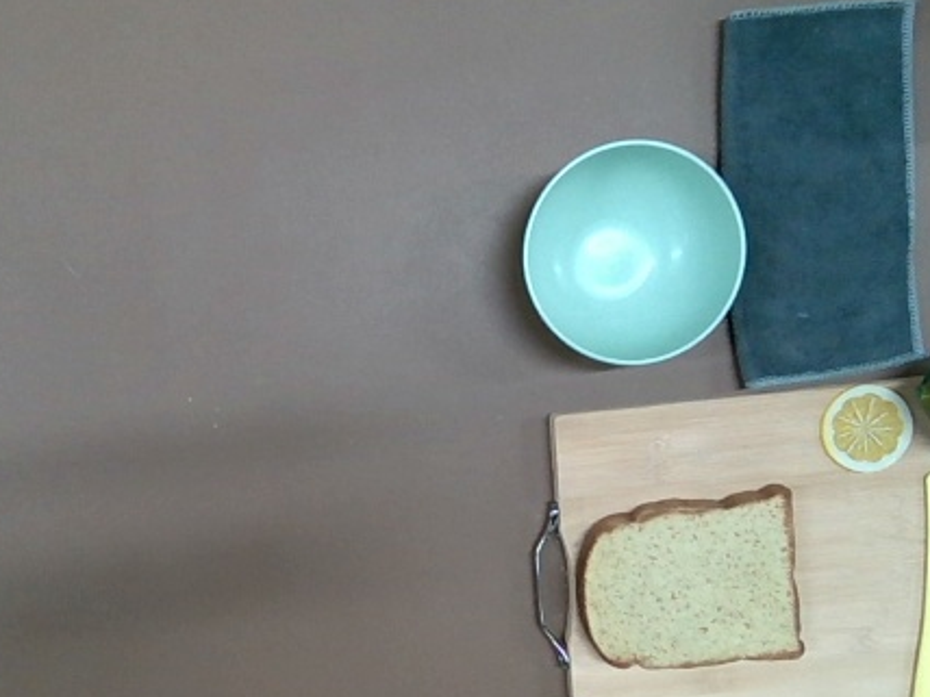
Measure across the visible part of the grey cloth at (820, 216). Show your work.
Real size ~ 23.9 cm
Edge pixels: (814, 6), (826, 379)
Size in the image = sqrt((826 - 814)**2 + (379 - 6)**2) = 373 px
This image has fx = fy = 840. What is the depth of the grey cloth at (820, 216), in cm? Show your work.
Distance = focal length * real size / size in the image = 840 * 23.9 / 373 = 53.8 cm
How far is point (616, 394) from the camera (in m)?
0.565
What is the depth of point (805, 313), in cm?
55.3
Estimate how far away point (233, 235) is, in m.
0.556
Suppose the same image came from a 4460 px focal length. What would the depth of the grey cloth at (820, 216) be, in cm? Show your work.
Distance = focal length * real size / size in the image = 4460 * 23.9 / 373 = 285.8 cm
